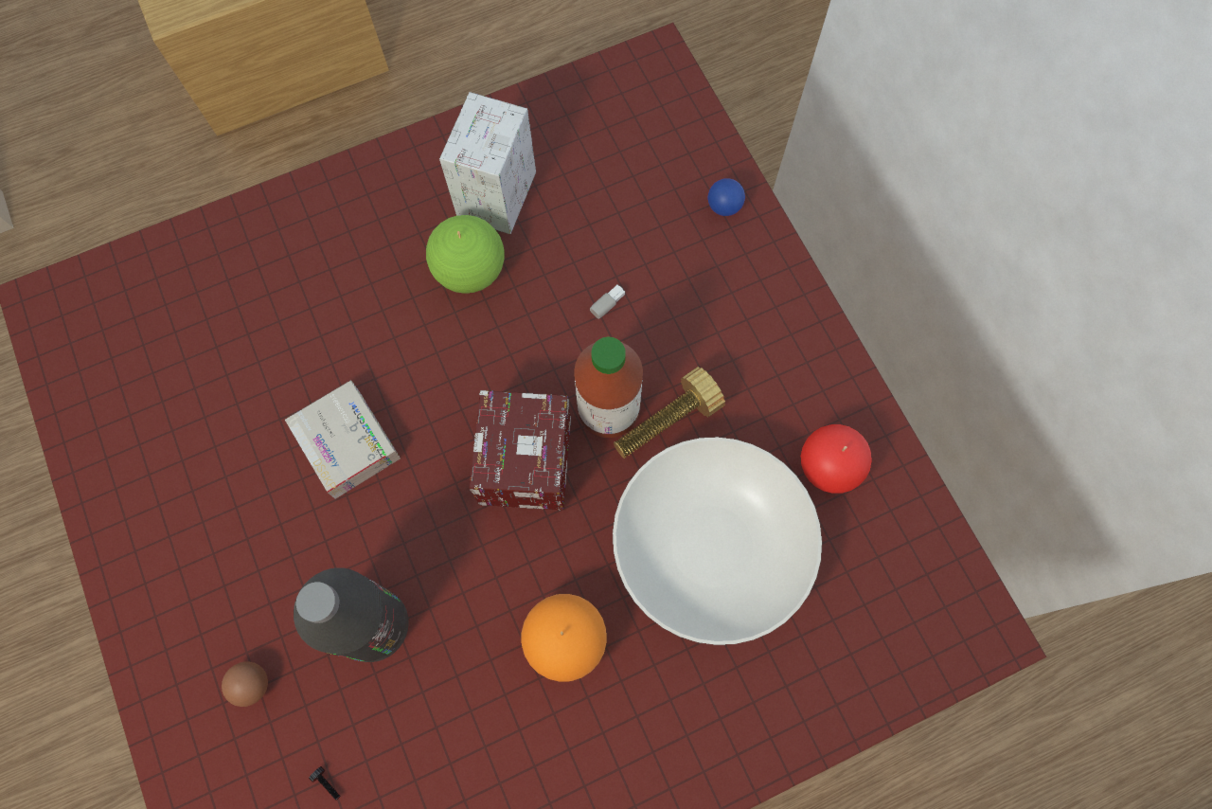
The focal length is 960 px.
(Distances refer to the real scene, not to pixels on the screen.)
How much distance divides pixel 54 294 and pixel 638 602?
0.70 metres

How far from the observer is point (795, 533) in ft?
3.03

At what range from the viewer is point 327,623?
0.76 meters

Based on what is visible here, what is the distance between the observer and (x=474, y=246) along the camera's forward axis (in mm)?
967

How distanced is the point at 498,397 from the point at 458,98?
126.8 centimetres

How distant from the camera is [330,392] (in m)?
0.96

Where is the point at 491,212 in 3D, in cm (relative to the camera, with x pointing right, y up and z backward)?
(-12.0, 20.2, -101.7)

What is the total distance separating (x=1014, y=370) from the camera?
121.6cm

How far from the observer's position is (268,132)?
6.476ft

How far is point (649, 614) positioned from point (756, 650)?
118 mm

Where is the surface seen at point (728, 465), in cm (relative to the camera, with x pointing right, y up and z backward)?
(12.0, -6.0, -94.6)

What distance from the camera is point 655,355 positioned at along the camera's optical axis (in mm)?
1007

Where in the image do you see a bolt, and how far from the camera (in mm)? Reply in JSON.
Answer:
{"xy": [324, 782], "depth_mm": 870}

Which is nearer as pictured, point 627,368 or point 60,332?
point 627,368

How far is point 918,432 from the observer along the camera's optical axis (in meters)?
1.56

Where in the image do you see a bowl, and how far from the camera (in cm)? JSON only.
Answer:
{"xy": [717, 541], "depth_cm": 94.2}

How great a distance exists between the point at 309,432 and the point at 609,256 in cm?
36.3

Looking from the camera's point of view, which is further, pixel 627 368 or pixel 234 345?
pixel 234 345

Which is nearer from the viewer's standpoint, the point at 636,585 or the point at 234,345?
the point at 636,585
